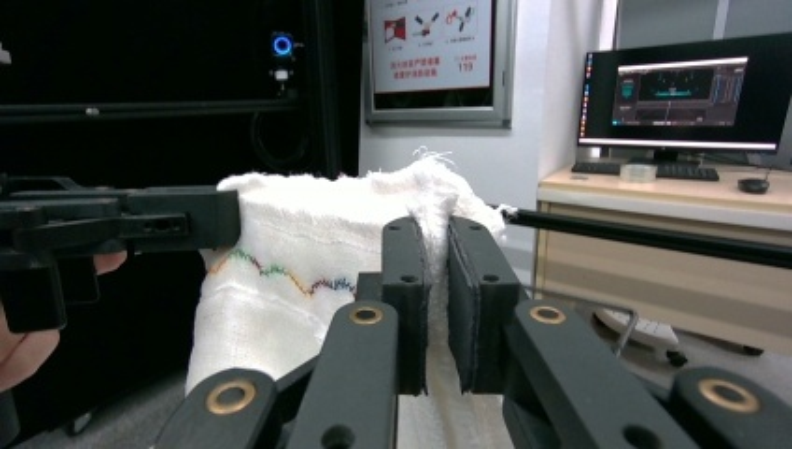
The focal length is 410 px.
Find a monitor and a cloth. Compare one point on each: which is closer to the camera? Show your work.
Monitor: pixel (692, 98), depth ≈ 137.5 cm
Cloth: pixel (279, 283), depth ≈ 16.4 cm
Depths: 16.4 < 137.5
Answer: cloth
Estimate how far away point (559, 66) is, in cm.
135.5
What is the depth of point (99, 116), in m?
0.98
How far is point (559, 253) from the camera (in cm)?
141.9
